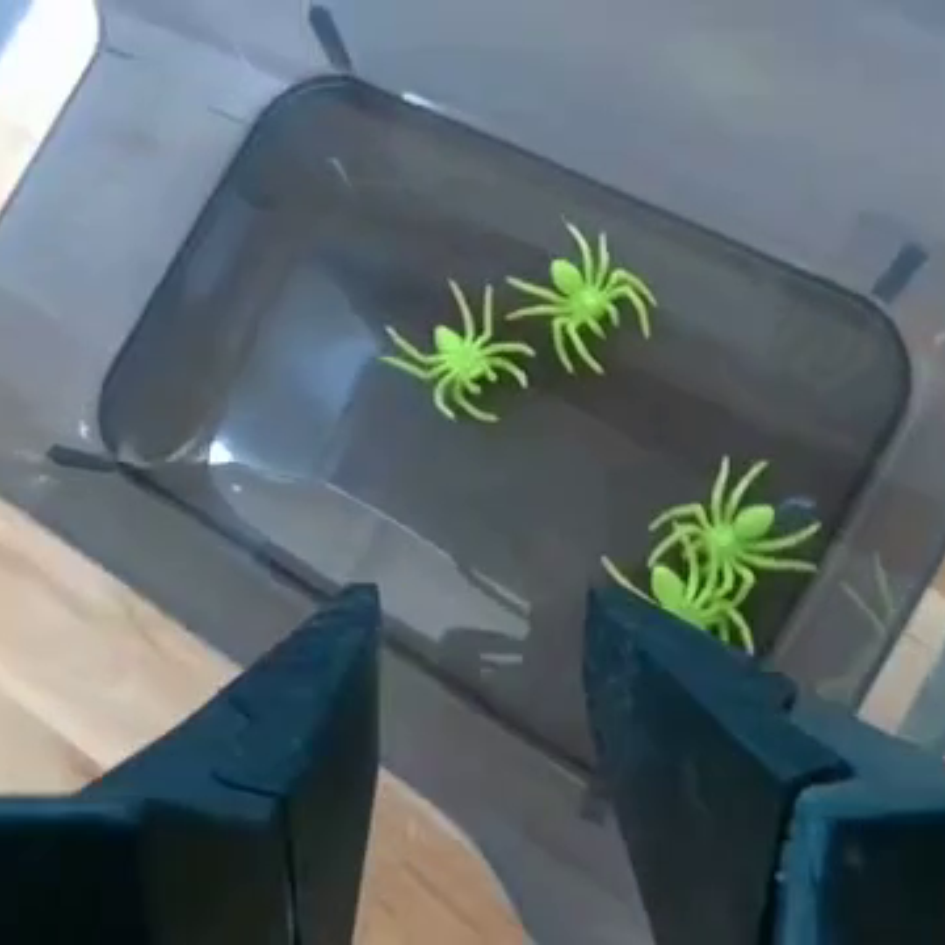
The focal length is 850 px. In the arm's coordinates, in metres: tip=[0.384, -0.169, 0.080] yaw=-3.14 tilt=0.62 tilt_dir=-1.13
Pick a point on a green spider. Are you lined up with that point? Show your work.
Green spider: at (725, 528)
Going straight down, the gripper lands at: (568, 629)
Offset right in the picture ≈ 0.034 m
Offset up in the picture ≈ 0.020 m
Picture right, in the arm's axes = (cos(yaw), sin(yaw)) = (cos(-3.14), sin(-3.14)) = (-1.000, -0.002)
Picture up, in the arm's axes = (-sin(yaw), cos(yaw)) = (0.002, -1.000)
Move = offset right * picture right + offset up * picture up = 0.034 * (-1.000, -0.002) + 0.020 * (0.002, -1.000) = (-0.034, -0.020) m
Target = tip + move = (0.384, -0.169) + (-0.034, -0.020) = (0.350, -0.189) m
Distance to move = sqrt((-0.034)^2 + (-0.020)^2) = 0.039 m
Lined up (within 0.02 m)? 0.039 >= 0.02, so no
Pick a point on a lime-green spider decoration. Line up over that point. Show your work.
Lime-green spider decoration: at (468, 363)
Going straight down, the gripper lands at: (568, 629)
Offset right in the picture ≈ -0.021 m
Offset up in the picture ≈ 0.061 m
Picture right, in the arm's axes = (cos(yaw), sin(yaw)) = (cos(-3.14), sin(-3.14)) = (-1.000, -0.002)
Picture up, in the arm's axes = (-sin(yaw), cos(yaw)) = (0.002, -1.000)
Move = offset right * picture right + offset up * picture up = -0.021 * (-1.000, -0.002) + 0.061 * (0.002, -1.000) = (0.021, -0.061) m
Target = tip + move = (0.384, -0.169) + (0.021, -0.061) = (0.405, -0.230) m
Distance to move = sqrt(0.021^2 + (-0.061)^2) = 0.065 m
Lined up before moving (within 0.02 m)? 0.065 >= 0.02, so no
